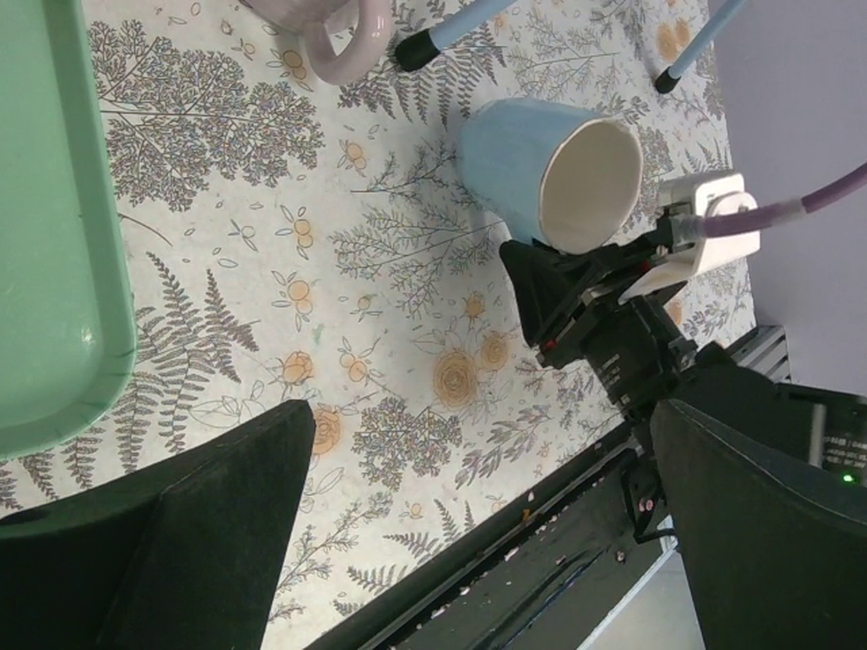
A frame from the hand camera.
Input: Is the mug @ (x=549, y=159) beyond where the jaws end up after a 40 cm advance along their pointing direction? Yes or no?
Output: No.
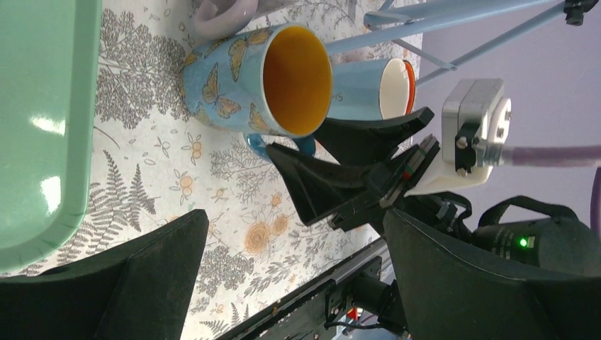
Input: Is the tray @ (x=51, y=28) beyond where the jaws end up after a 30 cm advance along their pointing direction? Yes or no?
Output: No.
